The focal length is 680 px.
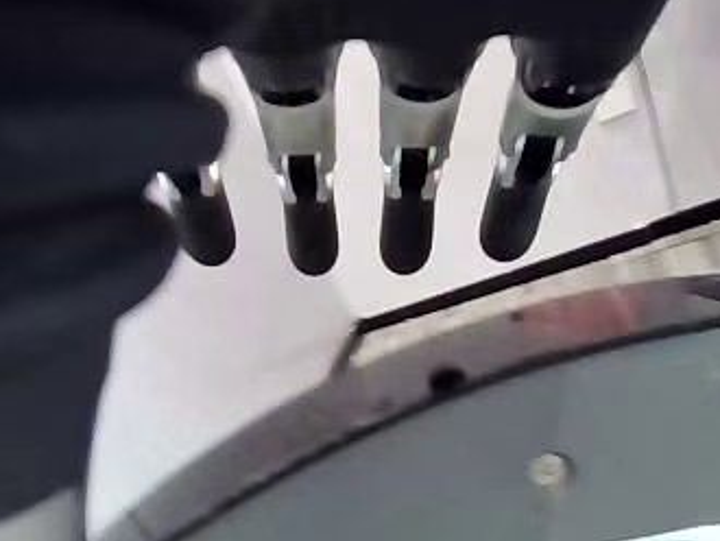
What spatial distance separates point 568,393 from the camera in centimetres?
15.2

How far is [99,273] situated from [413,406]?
0.096 m

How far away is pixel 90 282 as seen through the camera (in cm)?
6.6

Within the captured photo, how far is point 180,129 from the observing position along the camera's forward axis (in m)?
0.068

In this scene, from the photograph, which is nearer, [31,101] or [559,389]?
[31,101]

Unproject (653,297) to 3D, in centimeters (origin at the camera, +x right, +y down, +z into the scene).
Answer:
(6.9, 0.6, 15.9)

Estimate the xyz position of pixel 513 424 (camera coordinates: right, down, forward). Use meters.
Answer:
(0.036, 0.035, 0.153)

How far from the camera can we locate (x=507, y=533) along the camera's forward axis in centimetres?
15.8

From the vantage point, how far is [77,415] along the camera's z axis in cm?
7.3

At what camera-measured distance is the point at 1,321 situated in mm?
61

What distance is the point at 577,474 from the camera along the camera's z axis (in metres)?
0.157

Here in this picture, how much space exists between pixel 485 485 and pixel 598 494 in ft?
0.096

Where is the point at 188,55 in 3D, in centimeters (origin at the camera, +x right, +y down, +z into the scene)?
(-1.5, -1.9, 6.8)

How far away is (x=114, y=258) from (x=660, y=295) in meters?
0.132

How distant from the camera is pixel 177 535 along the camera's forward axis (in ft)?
0.489

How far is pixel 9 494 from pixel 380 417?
9.1 centimetres

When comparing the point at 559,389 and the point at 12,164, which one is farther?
the point at 559,389

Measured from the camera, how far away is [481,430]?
0.499ft

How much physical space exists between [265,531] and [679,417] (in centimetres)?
10.2

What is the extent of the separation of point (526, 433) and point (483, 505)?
2.1 cm
